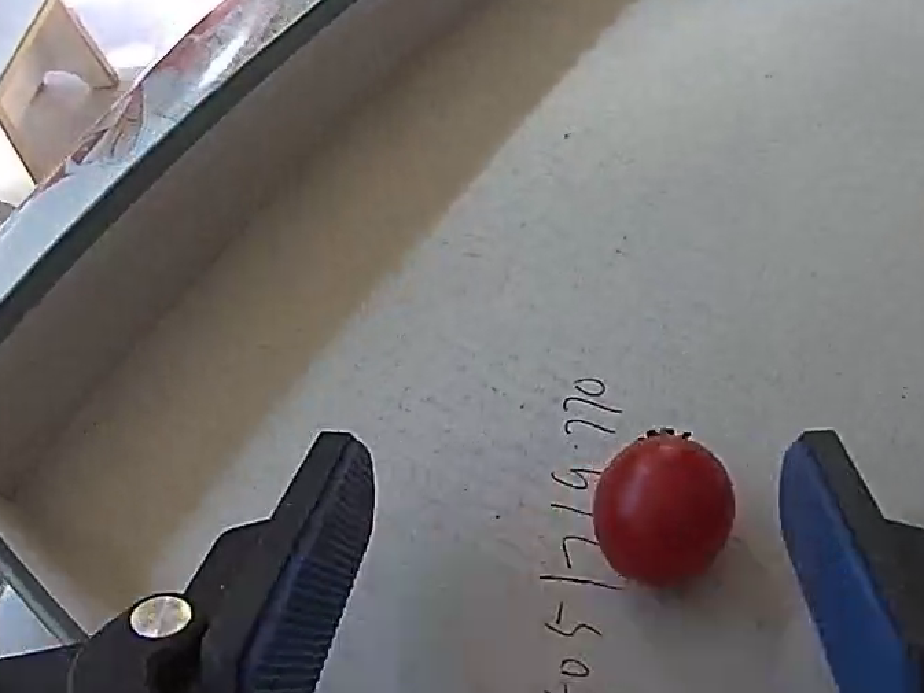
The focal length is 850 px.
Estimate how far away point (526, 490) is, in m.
0.14
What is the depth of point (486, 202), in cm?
17.7
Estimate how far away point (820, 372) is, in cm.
15.5
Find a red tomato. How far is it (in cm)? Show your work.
Pixel: (666, 491)
Edges: (595, 509), (733, 509)
Span in pixels = 733 - 595 = 138 px
Physical span ~ 2.1 cm
Depth = focal length * physical span / span in pixels = 850 * 2.1 / 138 = 12.9 cm
